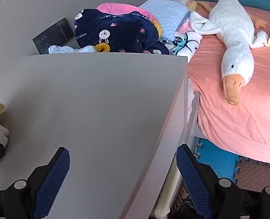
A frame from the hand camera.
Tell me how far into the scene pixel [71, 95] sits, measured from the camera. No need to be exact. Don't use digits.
two hundred sixty-five millimetres
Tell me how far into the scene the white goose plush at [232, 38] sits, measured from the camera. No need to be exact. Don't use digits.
six hundred forty-nine millimetres
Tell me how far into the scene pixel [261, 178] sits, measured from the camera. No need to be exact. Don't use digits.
seven hundred four millimetres
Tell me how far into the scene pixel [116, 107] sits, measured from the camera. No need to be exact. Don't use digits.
two hundred twenty-nine millimetres
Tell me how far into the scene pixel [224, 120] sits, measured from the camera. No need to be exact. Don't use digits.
six hundred seventy-two millimetres
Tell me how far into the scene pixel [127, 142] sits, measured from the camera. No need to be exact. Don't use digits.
one hundred eighty-nine millimetres
